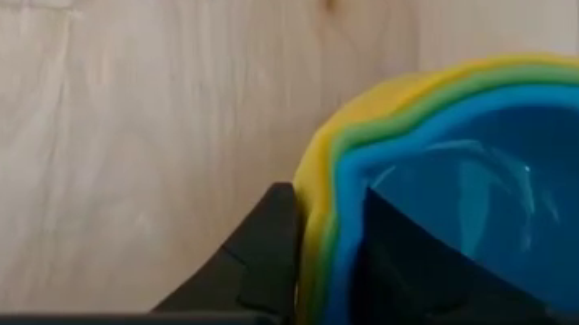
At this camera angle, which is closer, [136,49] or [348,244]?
[348,244]

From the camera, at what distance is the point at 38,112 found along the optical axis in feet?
0.41

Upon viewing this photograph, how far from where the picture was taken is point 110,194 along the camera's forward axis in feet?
0.42

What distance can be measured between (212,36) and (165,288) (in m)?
0.06

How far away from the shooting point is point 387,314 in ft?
0.24

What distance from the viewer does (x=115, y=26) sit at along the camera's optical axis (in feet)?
0.42

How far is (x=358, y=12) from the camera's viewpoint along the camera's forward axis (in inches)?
5.40

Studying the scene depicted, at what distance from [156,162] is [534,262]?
9.1 centimetres

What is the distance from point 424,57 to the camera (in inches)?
5.47

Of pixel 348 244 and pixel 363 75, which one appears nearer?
pixel 348 244

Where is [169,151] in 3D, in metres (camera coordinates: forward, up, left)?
(0.130, 0.003, 0.030)

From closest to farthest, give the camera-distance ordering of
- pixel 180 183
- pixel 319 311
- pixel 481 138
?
1. pixel 319 311
2. pixel 481 138
3. pixel 180 183

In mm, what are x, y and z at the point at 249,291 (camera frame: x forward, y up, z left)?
(64, -15, 5)

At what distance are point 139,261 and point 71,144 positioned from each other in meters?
0.03

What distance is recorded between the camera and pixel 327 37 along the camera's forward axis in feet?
0.45

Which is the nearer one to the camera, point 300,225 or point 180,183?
point 300,225

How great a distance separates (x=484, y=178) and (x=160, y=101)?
7.8cm

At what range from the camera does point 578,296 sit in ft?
0.36

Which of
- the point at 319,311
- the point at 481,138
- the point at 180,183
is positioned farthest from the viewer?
the point at 180,183

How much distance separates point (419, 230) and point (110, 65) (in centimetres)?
8.7

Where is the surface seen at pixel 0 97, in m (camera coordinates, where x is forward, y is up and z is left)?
(0.125, 0.016, 0.071)

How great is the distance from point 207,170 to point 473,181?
6.2cm

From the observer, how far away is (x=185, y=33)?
13.1cm
